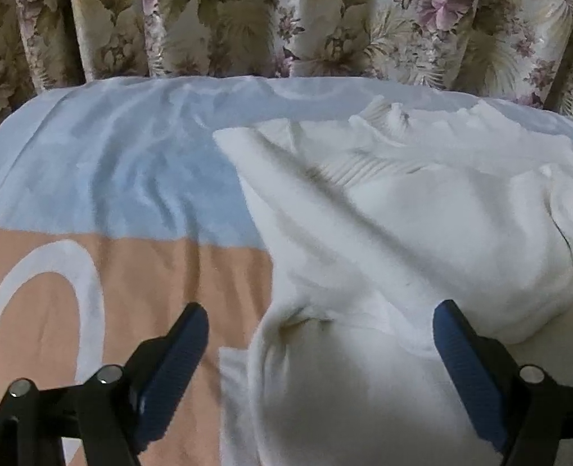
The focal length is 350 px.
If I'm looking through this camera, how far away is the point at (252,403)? 0.141 m.
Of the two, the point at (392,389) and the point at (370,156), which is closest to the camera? The point at (392,389).
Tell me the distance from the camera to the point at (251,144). 0.183 m.
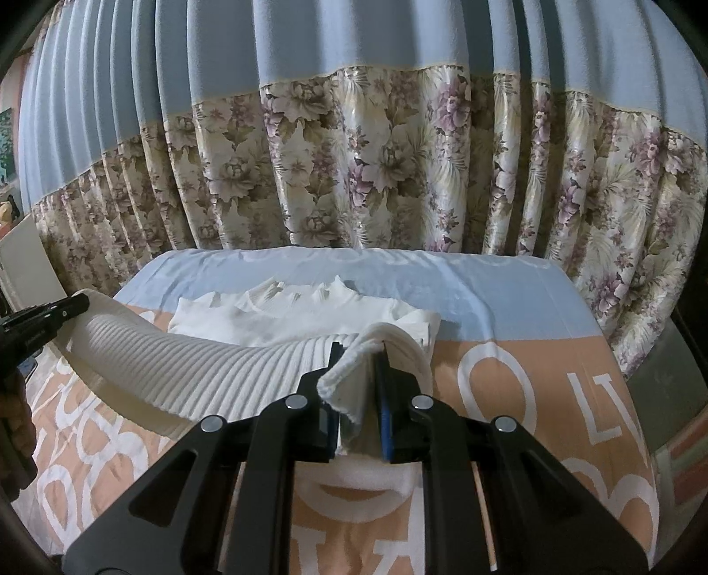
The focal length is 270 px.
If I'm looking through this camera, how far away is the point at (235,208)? 0.730 m.
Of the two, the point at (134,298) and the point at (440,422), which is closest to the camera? The point at (440,422).
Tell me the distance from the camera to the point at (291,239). 0.786 m.
